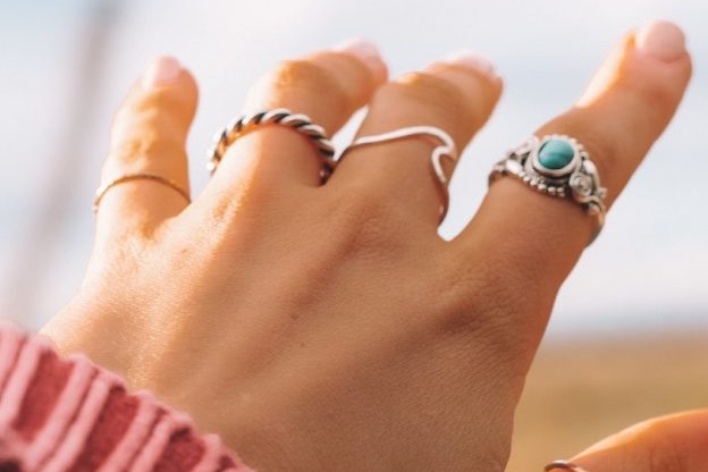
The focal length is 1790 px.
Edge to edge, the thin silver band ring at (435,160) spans 0.017 m.
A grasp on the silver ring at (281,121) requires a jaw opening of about 0.020 m.
